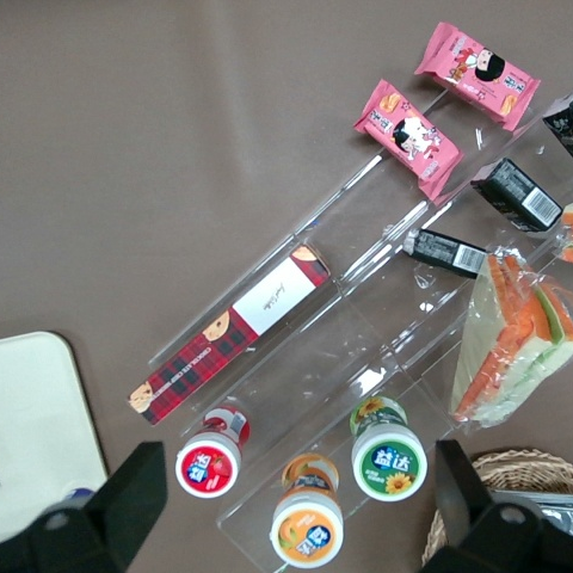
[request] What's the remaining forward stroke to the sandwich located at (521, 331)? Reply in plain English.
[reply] About 0.160 m.
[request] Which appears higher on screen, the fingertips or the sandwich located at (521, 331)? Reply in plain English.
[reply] The sandwich located at (521, 331) is higher in the image.
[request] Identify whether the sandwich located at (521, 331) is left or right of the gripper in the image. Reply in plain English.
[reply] I'm going with right.
